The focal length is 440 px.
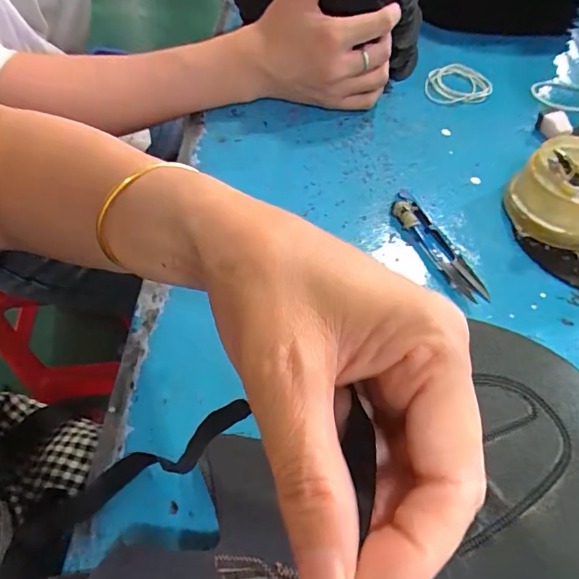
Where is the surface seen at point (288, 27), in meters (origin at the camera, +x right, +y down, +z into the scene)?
(-0.001, -0.224, 0.372)

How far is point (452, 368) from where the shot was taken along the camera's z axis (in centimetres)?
11.4

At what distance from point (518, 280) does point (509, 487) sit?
0.149 metres

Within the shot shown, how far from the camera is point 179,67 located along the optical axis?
36.7cm

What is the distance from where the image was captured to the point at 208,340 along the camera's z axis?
0.273 meters

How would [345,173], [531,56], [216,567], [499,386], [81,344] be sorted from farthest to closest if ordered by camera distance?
[81,344]
[531,56]
[345,173]
[499,386]
[216,567]

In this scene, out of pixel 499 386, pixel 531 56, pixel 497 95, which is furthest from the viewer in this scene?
pixel 531 56

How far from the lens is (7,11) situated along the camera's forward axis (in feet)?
1.407

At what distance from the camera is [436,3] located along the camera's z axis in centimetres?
50.3

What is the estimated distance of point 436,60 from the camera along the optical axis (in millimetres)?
495

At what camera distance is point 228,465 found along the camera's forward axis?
222mm

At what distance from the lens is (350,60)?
38.5cm

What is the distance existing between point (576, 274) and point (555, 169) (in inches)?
2.98

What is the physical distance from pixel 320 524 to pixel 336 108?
0.392 metres

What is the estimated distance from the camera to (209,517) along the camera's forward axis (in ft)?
0.721

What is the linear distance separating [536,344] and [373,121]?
0.256 metres

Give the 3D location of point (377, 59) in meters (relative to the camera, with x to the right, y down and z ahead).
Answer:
(0.081, -0.210, 0.398)

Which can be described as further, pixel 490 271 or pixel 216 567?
pixel 490 271

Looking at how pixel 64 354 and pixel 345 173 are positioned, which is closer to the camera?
pixel 345 173

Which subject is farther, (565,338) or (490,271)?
(490,271)

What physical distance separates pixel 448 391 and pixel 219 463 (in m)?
0.147

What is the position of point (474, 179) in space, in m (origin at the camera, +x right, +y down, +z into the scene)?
(0.158, -0.095, 0.373)

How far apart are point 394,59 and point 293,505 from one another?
0.472 m
